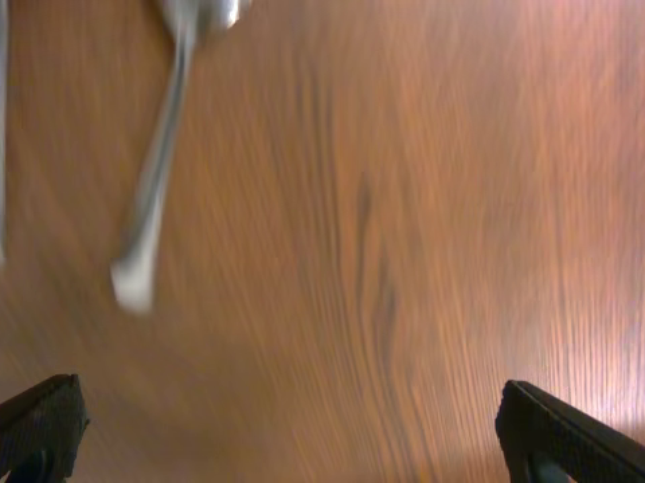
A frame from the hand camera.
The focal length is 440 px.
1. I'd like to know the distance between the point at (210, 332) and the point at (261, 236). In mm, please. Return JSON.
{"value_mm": 58}
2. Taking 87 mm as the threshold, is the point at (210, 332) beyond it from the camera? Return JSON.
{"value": true}
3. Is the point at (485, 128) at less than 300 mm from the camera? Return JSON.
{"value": true}
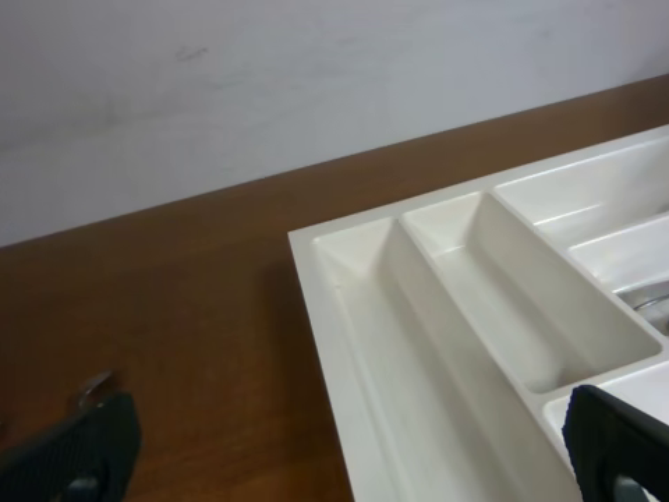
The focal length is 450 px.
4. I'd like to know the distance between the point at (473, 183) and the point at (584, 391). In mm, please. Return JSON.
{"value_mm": 326}
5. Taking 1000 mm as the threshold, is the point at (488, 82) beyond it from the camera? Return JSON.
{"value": false}
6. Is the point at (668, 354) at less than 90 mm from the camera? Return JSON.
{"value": false}
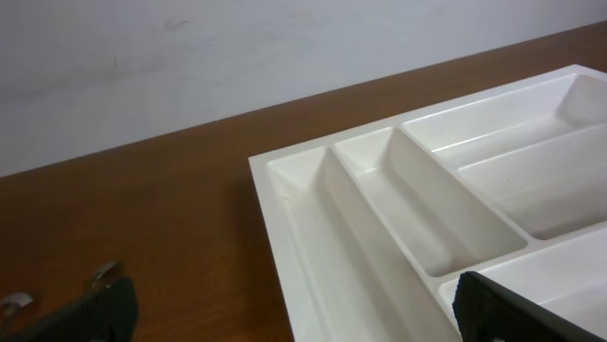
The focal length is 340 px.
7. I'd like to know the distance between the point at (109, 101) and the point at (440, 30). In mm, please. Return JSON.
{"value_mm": 594}
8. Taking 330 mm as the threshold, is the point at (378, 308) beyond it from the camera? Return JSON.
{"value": false}
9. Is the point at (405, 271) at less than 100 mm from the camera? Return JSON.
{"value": false}
